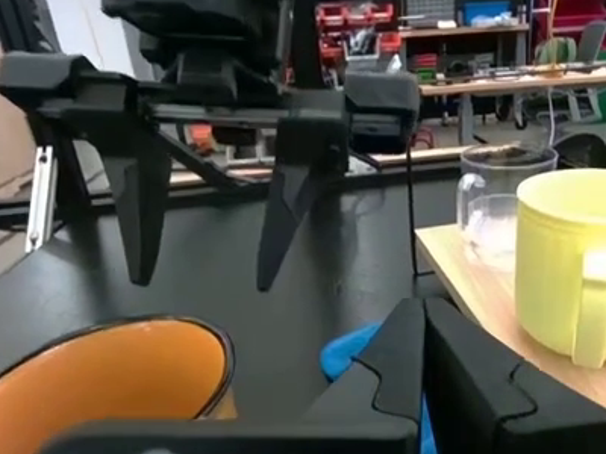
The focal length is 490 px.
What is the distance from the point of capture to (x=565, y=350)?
250 mm

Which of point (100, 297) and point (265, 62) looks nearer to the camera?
point (265, 62)

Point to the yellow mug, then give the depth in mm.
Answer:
(597,264), 206 mm

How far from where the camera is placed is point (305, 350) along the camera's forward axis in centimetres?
39.1

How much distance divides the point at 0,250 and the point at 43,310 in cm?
309.7

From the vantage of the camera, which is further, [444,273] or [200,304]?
[200,304]

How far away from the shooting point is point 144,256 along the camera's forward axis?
0.23m

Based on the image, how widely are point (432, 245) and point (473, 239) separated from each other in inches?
2.25

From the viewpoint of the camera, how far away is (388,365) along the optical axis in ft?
0.23

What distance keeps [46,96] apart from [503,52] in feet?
13.28

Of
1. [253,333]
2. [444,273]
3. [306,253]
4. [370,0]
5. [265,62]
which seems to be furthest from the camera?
[370,0]

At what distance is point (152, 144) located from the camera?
0.24 m

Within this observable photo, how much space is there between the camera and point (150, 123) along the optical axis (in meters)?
0.24

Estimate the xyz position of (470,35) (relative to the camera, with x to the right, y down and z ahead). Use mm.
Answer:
(1276, -1465, 3610)

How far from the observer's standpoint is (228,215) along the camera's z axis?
701mm

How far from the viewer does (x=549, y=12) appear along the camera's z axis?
3525 millimetres

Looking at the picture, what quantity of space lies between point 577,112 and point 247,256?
11.300 feet

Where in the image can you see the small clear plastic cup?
(491, 202)

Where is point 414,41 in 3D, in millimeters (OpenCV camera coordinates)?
(829, -1380, 3573)
